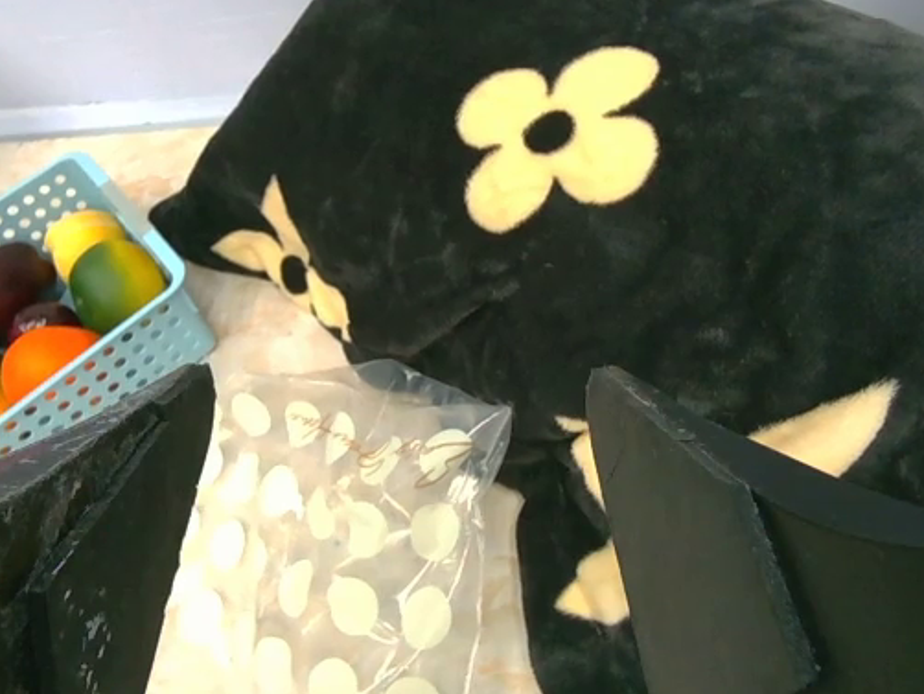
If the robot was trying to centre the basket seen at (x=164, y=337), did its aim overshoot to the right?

yes

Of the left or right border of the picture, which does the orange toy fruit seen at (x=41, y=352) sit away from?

right

